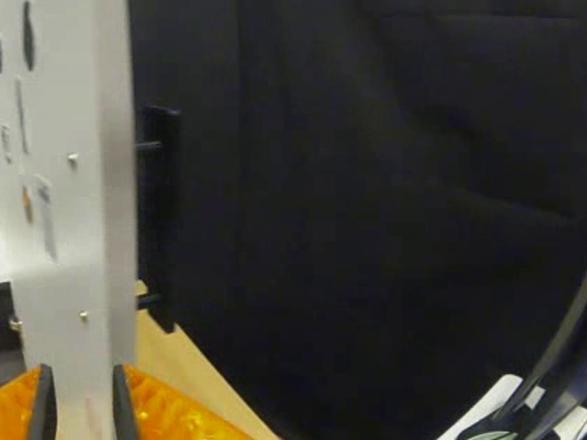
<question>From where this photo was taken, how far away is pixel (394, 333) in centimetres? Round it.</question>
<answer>around 97 centimeters</answer>
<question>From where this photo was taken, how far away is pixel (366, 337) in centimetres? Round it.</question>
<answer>around 103 centimeters</answer>
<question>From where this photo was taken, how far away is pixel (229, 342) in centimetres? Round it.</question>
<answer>around 132 centimeters</answer>
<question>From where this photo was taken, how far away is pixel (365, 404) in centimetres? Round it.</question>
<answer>around 105 centimeters</answer>
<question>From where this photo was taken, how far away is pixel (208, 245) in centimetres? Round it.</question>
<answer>around 114 centimeters</answer>
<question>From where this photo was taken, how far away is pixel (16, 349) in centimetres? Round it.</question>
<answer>around 56 centimeters</answer>
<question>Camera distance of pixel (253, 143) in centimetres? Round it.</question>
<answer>around 109 centimeters</answer>
